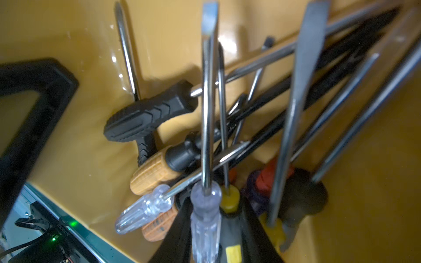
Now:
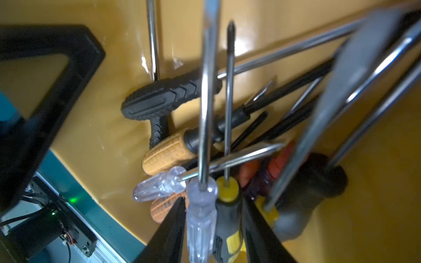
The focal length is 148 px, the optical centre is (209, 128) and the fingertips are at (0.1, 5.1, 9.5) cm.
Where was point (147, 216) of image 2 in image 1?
[140, 237]
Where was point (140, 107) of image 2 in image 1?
[120, 130]
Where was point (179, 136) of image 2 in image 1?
[161, 155]
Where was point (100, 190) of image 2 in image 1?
[89, 216]
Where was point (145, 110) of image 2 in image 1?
[126, 132]
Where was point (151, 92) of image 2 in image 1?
[128, 115]
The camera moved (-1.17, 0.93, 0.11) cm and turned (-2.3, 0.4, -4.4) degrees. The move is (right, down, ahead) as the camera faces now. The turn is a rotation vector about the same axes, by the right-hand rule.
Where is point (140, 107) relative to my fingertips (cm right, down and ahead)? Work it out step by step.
Match in image 1: (120, 130)
Lens distortion: small, but non-square pixels can throw off triangulation
Depth by eye ≈ 9.7 cm
Right of the camera ≈ -4.5 cm
Down from the camera ≈ -1.2 cm
Offset = (right, down, depth) - fingertips = (-4.5, -1.2, 9.7) - (0.1, 5.1, 9.5) = (-4.6, -6.3, 0.2) cm
If I closed now, would that point be between the fingertips? no
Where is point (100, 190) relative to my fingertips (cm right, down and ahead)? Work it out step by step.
Match in image 1: (89, 216)
Lens distortion: small
Corrected for the turn = (89, 216) rotated by (2.3, -0.4, 4.4) degrees = (84, 199)
Shift in x = 84 - 100 = -16 px
Pixels from centre = 84 - 209 = -125 px
Depth = (focal length × move right - pixels from centre × move ahead) / shift = (148 × (-1.17) - (-125) × 0.11) / (-16) = (-173.16 - (-13.75)) / (-16) = -159.41 / (-16) = 10.0 cm
Right of the camera ≈ -7.4 cm
Down from the camera ≈ 4.0 cm
Offset = (right, down, depth) - fingertips = (-7.4, 4.0, 10.0) - (0.1, 5.1, 9.5) = (-7.5, -1.1, 0.5) cm
If I closed now, would that point be between the fingertips? no
